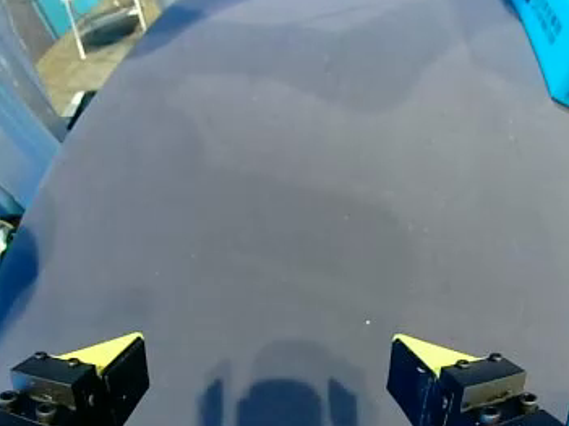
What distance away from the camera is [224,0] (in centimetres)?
48.9

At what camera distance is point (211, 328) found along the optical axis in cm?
27.1

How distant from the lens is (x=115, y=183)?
33.8 cm

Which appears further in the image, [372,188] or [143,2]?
[143,2]

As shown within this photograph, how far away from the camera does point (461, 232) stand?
0.974 feet

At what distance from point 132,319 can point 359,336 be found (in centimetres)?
19.9

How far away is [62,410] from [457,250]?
0.317 metres

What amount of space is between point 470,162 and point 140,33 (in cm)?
201.8

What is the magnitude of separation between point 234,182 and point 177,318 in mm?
141

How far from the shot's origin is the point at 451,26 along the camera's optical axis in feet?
1.453

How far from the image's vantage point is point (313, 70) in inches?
15.61

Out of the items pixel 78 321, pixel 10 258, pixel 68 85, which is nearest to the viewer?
pixel 78 321

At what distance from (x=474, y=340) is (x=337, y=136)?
242mm

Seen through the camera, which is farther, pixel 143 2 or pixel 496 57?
pixel 143 2

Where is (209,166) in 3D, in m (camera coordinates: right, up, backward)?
(-0.076, 0.048, -0.341)

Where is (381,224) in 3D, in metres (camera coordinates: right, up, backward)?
(0.089, -0.010, -0.305)

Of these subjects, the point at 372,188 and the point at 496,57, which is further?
the point at 496,57

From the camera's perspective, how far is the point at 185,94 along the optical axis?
0.390 m

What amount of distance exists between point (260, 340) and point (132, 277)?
0.436 feet

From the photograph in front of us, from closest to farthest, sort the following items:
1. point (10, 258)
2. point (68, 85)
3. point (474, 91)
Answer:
point (10, 258) → point (474, 91) → point (68, 85)

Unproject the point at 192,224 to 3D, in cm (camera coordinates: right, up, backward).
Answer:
(-8.7, -1.1, -31.3)

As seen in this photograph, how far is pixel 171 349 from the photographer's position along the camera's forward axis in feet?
0.865

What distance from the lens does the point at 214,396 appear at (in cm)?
24.6
